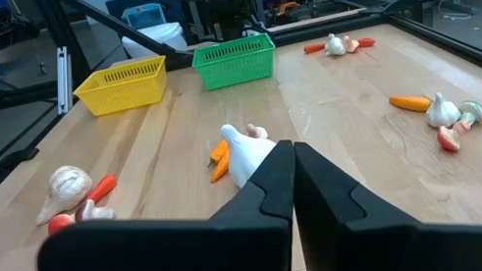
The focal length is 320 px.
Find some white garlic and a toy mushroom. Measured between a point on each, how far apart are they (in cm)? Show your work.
White garlic: at (444, 113), depth: about 35.6 cm
Toy mushroom: at (474, 113), depth: about 35.2 cm
Offset across the image: about 3.2 cm
Depth offset = 35.6 - 35.2 = 0.4 cm
Total distance = sqrt(offset across the image^2 + depth offset^2) = sqrt(3.2^2 + 0.4^2) = 3.2 cm
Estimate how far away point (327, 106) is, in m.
0.46
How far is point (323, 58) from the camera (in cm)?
63.5
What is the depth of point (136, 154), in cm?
44.4
